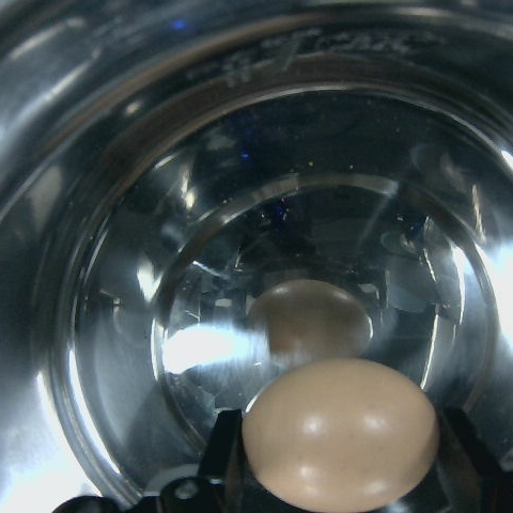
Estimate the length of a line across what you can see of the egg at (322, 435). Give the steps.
True size: about 5.4 cm
Edge pixels: (243, 435), (438, 435)
Apparent size = 438 - 243 = 195 px
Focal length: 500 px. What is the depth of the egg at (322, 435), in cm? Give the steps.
Distance from the camera = focal length * true size / apparent size = 500 * 5.4 / 195 = 13.8 cm
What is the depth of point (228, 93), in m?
0.141
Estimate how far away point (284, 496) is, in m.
0.133
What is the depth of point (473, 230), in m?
0.190
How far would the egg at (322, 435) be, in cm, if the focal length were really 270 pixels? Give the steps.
Distance from the camera = focal length * true size / apparent size = 270 * 5.4 / 195 = 7.5 cm
